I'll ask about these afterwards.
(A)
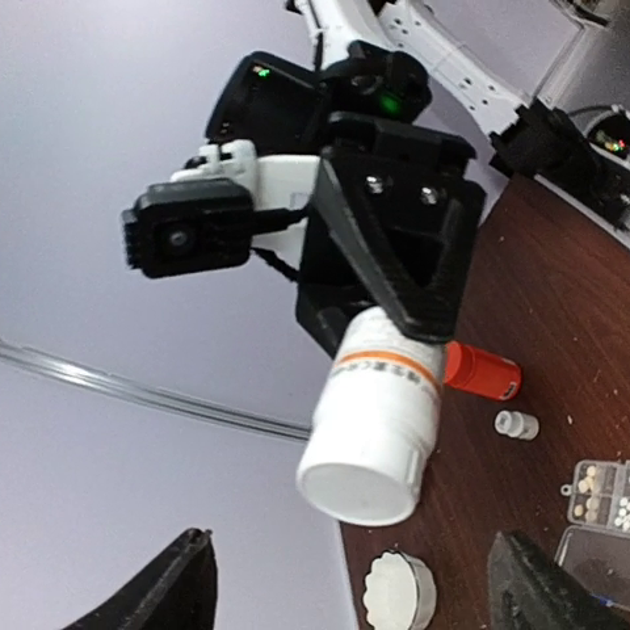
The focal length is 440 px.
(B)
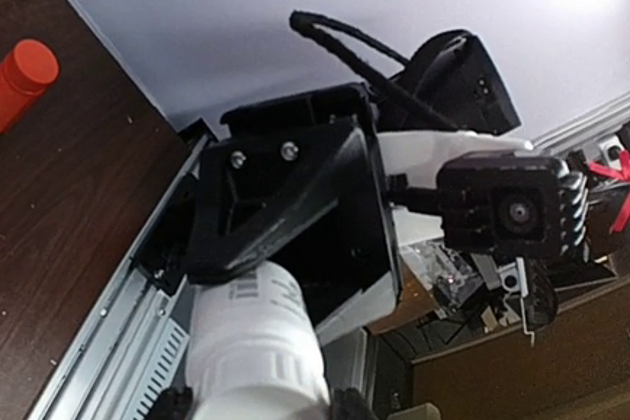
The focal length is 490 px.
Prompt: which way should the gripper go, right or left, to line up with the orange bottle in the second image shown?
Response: Left

